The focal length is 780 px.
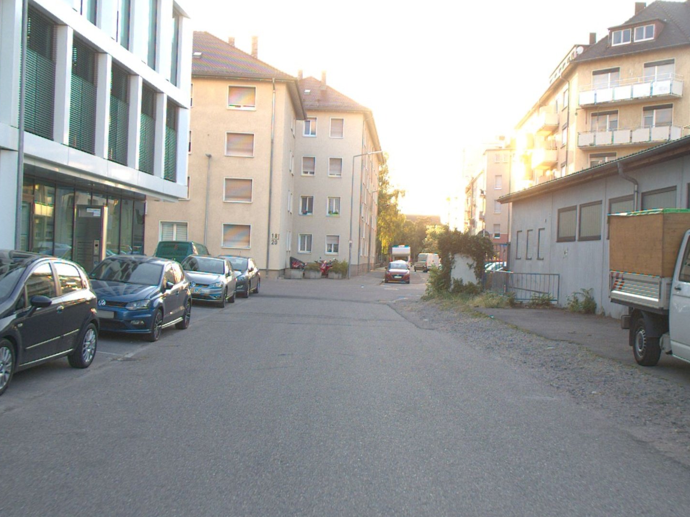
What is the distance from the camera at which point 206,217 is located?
161 feet

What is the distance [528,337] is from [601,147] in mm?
41485

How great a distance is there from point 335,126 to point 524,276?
129ft

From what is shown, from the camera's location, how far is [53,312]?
966 cm

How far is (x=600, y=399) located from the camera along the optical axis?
347 inches

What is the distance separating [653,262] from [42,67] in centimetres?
1540

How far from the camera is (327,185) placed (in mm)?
65599

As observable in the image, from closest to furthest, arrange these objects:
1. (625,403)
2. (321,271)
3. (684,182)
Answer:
1. (625,403)
2. (684,182)
3. (321,271)

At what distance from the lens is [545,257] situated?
26264mm

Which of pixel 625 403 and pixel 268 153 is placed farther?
pixel 268 153

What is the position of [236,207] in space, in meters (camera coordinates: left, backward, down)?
(6.78, -49.06, -3.03)

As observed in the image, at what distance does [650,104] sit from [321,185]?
2700cm

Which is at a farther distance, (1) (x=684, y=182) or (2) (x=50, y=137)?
(2) (x=50, y=137)

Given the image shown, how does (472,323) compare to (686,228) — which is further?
(472,323)

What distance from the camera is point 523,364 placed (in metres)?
11.9

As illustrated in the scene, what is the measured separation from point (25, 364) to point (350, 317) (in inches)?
507

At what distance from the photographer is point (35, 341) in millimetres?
9269

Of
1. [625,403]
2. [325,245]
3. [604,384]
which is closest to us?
[625,403]

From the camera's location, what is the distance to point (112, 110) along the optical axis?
2413 cm

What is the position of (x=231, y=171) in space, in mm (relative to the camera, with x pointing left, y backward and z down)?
(7110, -49026, -5225)

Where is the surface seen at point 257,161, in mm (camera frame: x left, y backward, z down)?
(5443, -49057, -5837)

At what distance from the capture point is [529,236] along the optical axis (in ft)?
94.0

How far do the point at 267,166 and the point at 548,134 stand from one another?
28.2 metres
